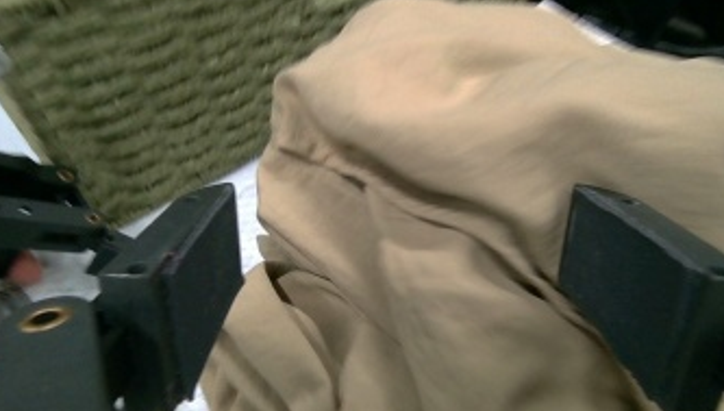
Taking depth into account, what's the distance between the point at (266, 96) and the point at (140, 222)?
Just about 9.4cm.

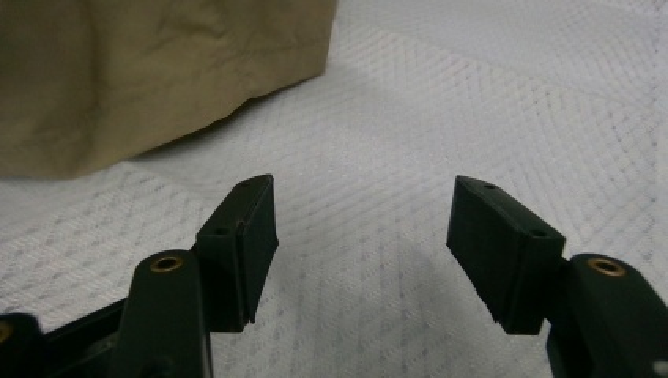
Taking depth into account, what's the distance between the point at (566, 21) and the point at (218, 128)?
Just about 22.8cm.

